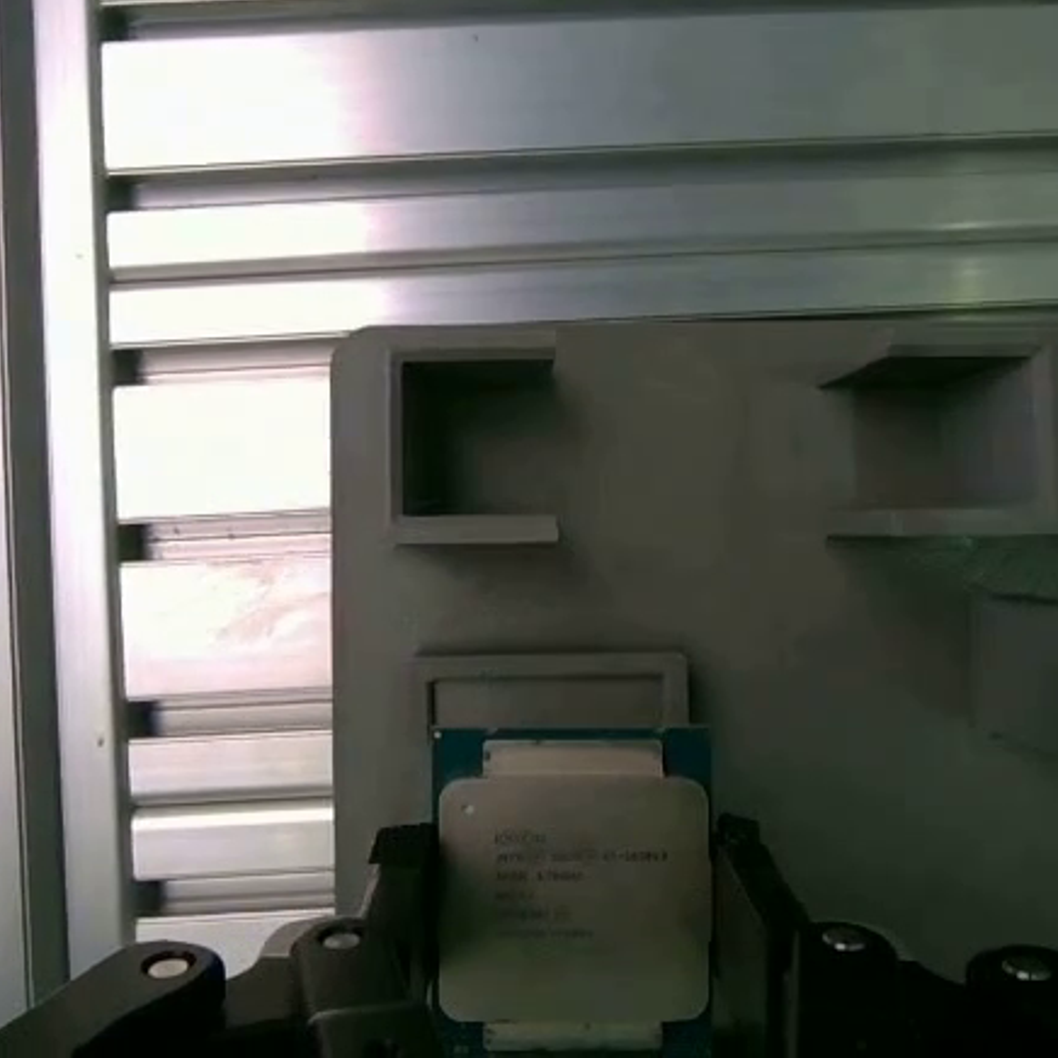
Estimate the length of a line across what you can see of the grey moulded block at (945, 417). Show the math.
Real span ≈ 3.7 cm
Endpoints: (942, 328), (949, 532)
Span in the image = √((949 − 942)² + (532 − 328)²) = 204 px
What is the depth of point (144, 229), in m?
0.22
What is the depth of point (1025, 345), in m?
0.18
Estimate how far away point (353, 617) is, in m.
0.21
